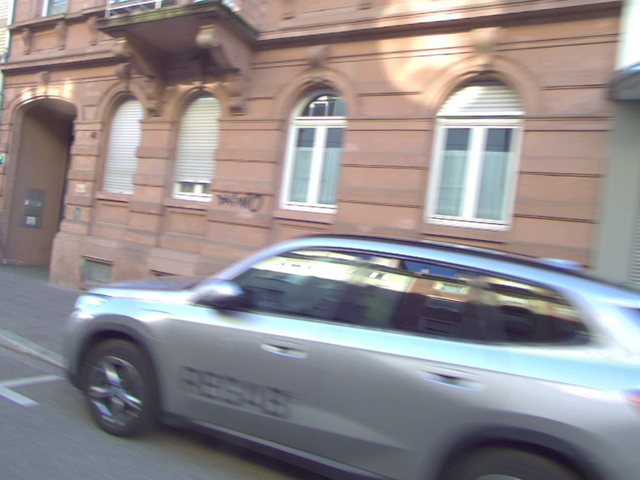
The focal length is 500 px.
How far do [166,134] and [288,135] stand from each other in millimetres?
2383

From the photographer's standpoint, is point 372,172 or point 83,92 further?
point 83,92

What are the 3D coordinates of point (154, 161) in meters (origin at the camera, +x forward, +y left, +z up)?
(8.59, 2.95, 1.34)

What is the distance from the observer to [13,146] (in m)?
10.8

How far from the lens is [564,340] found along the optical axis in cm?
283

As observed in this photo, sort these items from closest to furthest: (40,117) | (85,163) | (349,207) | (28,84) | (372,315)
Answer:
1. (372,315)
2. (349,207)
3. (85,163)
4. (28,84)
5. (40,117)

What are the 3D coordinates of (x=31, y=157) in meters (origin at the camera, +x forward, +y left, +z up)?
(11.31, 6.85, 1.89)

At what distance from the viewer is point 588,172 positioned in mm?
5638

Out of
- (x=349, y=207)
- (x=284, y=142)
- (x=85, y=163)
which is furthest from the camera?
(x=85, y=163)

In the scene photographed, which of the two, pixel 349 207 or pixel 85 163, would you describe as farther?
pixel 85 163

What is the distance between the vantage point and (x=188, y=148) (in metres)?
8.53

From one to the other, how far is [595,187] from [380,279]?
3721mm

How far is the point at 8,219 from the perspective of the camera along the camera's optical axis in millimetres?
10867

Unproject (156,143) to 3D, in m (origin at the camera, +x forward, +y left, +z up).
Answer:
(8.56, 2.89, 1.64)

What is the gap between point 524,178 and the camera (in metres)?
5.93

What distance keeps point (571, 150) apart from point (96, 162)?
793 centimetres

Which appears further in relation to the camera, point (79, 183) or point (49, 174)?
point (49, 174)

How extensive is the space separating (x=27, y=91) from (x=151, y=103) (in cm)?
392

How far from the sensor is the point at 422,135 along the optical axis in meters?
6.51

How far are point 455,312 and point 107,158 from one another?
771 cm

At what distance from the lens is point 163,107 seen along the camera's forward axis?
8523 mm

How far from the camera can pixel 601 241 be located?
551 cm

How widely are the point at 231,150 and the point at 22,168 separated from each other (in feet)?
21.2
